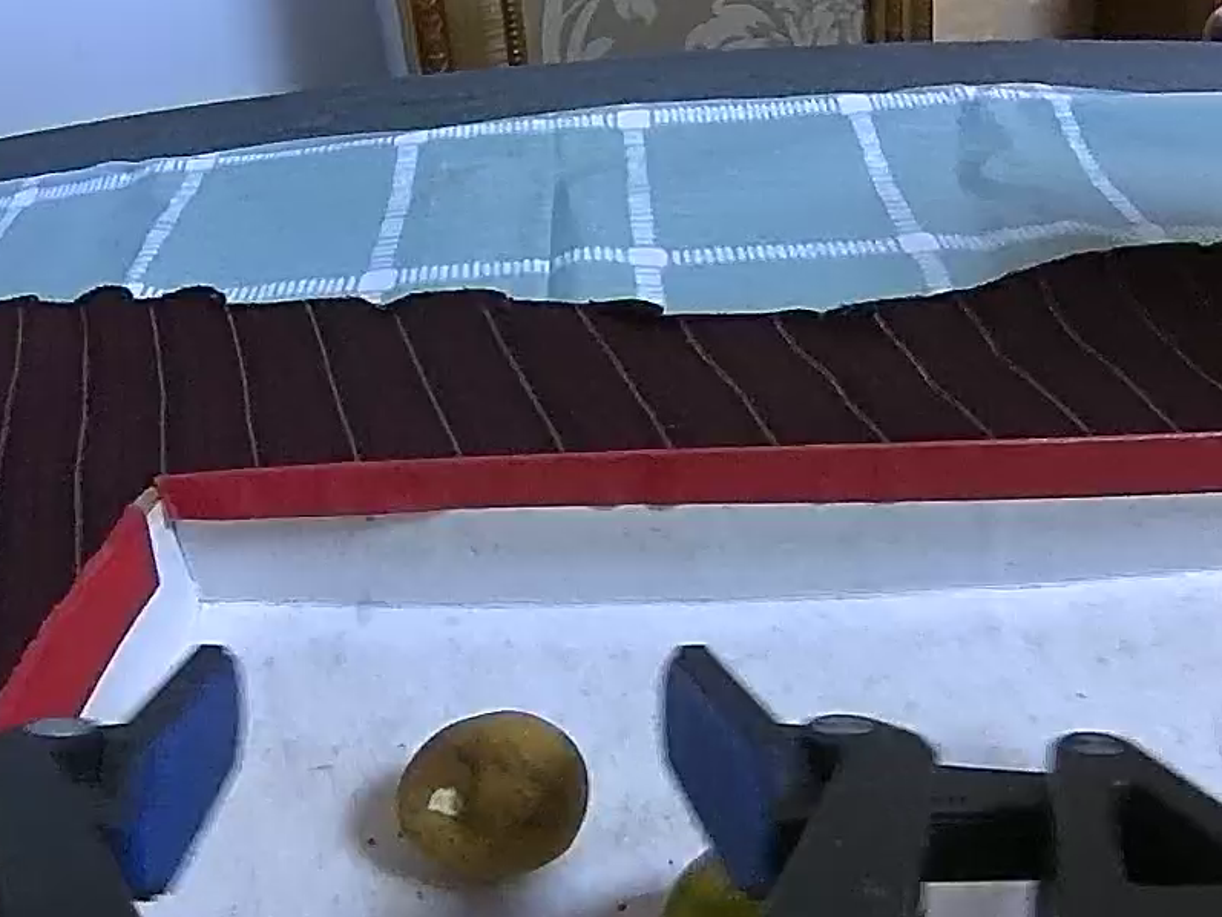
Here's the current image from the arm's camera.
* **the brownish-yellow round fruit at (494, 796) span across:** 3 centimetres
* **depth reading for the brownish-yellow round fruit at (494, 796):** 17 centimetres
